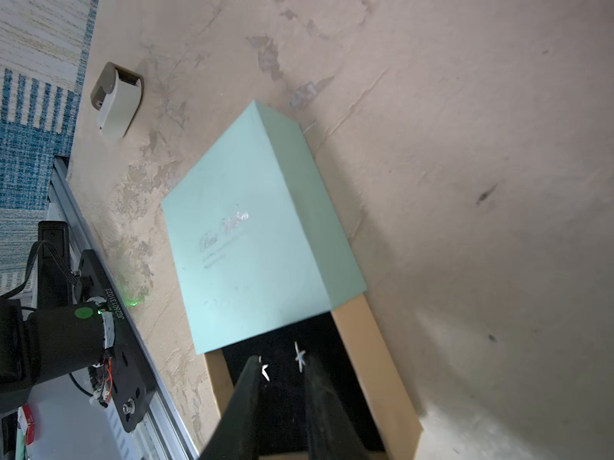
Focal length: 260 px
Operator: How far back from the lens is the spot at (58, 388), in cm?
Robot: 37.2
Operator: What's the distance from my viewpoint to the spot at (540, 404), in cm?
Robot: 9.7
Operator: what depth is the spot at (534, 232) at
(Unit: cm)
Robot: 9.7
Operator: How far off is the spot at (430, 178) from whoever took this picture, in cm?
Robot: 11.3
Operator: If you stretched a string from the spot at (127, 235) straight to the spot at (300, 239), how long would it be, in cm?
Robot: 24.0
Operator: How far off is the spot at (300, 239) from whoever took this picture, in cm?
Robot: 10.1
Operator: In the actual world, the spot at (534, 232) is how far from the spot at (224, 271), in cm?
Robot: 12.2
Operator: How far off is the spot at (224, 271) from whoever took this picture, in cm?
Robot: 12.3
